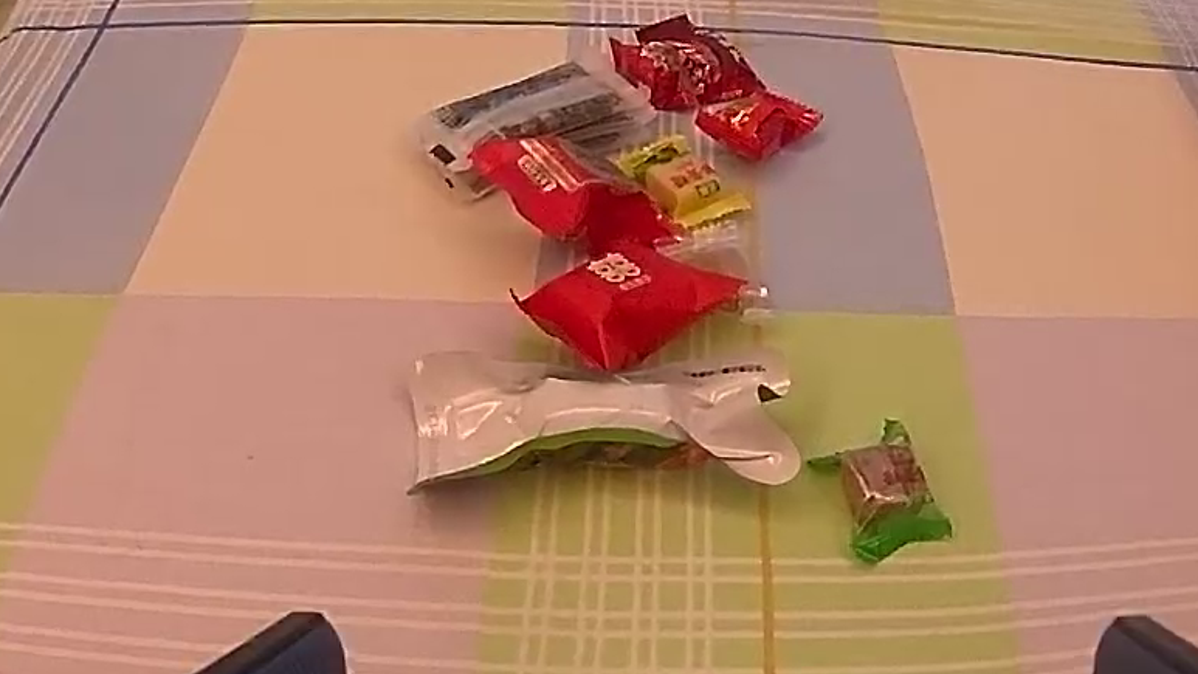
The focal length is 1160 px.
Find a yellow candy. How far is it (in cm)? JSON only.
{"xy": [685, 183], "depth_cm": 42.0}
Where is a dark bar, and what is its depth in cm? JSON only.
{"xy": [526, 110], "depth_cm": 42.3}
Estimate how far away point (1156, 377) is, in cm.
39.4
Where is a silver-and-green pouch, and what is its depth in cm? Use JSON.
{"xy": [595, 423], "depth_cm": 32.5}
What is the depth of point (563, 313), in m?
0.35
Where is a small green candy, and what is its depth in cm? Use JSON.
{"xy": [893, 490], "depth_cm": 33.1}
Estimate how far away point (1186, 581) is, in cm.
33.5
